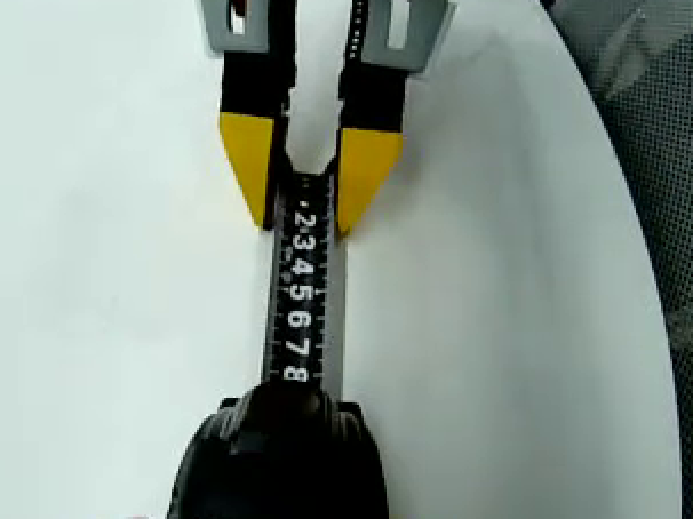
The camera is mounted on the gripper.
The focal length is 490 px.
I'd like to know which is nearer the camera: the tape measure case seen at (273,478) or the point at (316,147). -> tape measure case seen at (273,478)
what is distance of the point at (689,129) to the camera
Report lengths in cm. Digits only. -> 21.9
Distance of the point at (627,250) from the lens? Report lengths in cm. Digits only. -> 20.8
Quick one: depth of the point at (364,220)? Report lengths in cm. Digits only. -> 20.2
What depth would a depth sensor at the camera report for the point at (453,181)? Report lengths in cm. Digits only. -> 21.6
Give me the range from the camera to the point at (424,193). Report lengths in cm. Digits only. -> 21.2
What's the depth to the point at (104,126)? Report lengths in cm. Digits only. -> 22.1
